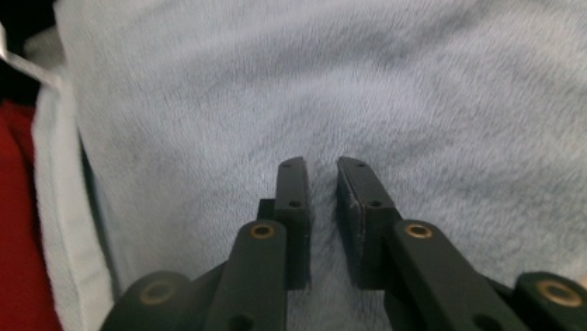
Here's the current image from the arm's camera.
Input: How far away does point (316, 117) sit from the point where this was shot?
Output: Looks like 138 mm.
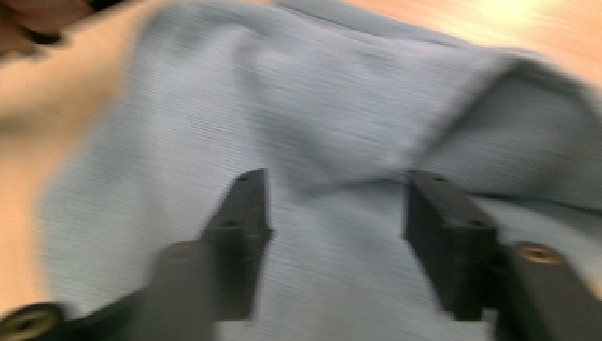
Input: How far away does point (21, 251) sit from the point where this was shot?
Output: Looks like 217 mm.
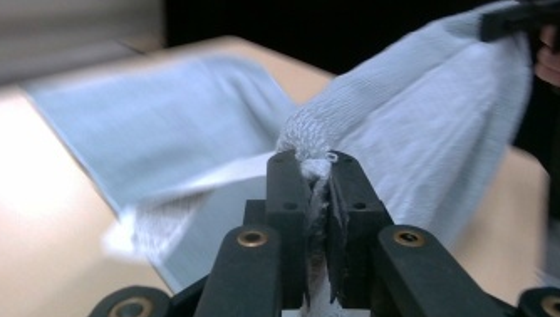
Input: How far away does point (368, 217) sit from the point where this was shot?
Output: Looks like 78 mm.
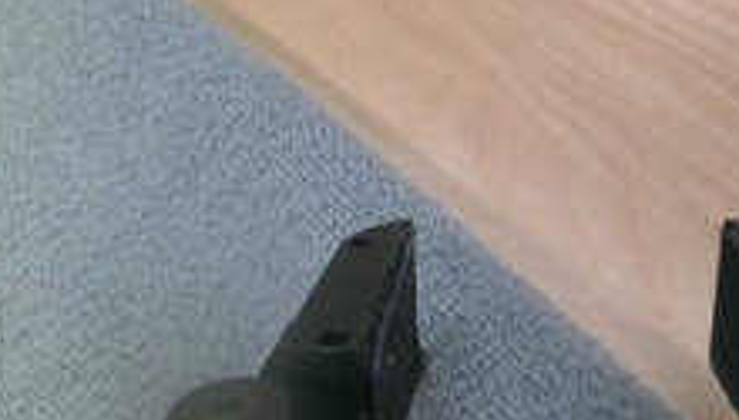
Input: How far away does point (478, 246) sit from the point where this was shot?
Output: Looks like 142 mm.
